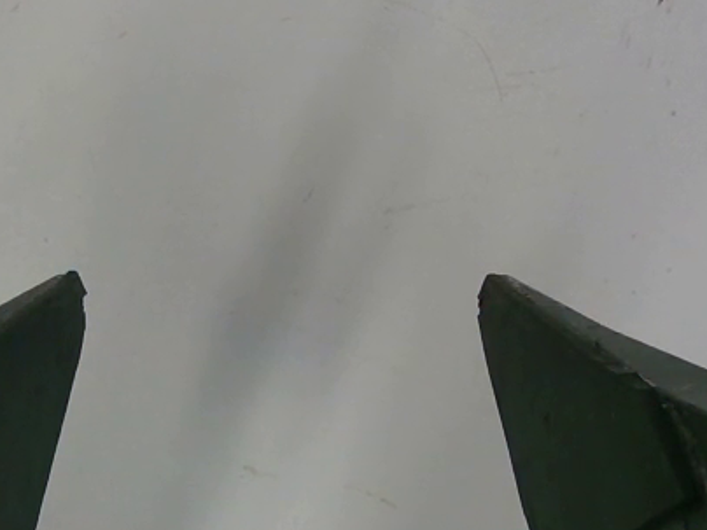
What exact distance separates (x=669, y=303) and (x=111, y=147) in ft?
0.908

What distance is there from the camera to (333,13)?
1.082 ft

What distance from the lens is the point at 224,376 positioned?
1.020 feet

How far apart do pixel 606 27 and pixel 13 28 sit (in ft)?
0.967

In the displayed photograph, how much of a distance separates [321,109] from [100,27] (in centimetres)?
11.4

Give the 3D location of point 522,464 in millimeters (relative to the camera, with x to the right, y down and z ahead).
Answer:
(30, 36, 131)

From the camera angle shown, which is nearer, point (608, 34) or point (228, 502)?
point (228, 502)

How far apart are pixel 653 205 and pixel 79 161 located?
27.8 cm

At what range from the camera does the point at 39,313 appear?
12.0cm

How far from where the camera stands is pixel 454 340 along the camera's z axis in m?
0.328

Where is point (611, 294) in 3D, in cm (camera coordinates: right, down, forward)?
(12.2, 1.4, 34.1)

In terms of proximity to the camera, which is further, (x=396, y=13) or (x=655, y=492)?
(x=396, y=13)

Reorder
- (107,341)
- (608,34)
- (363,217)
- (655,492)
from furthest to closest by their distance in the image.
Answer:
(608,34), (363,217), (107,341), (655,492)

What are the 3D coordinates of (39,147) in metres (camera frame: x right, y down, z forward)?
(-0.147, -0.055, 0.305)

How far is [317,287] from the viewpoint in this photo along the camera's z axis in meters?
0.320

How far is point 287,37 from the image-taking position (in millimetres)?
326

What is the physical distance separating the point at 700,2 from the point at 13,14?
347 mm

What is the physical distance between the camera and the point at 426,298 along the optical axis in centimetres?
32.7

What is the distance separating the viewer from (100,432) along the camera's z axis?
30.1 cm

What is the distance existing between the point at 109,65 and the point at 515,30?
0.201 meters

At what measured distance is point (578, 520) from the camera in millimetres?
108

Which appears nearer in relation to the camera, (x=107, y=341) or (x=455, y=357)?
(x=107, y=341)

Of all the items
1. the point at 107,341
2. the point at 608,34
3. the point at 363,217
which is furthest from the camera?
the point at 608,34
